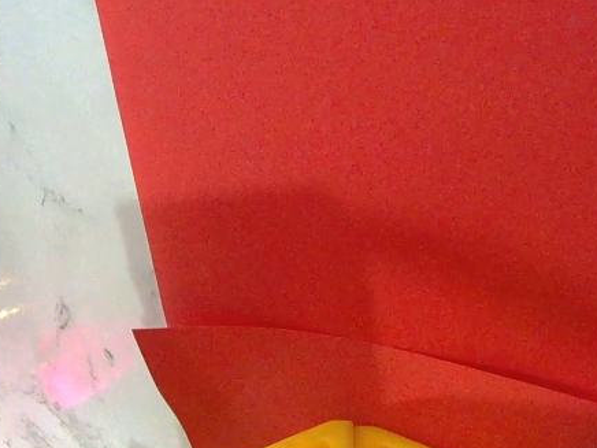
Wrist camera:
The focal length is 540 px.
Of pixel x=321, y=260 and pixel x=501, y=252, the one sitting further away is pixel x=321, y=260.
The camera sees pixel x=396, y=280 at a depth of 8cm.
Between pixel x=43, y=39 and pixel x=504, y=281, the object deeper in the scene is pixel x=43, y=39.
The distance from the camera to pixel x=475, y=66 is 6cm.
The camera is separated from pixel x=255, y=32 by 9cm.
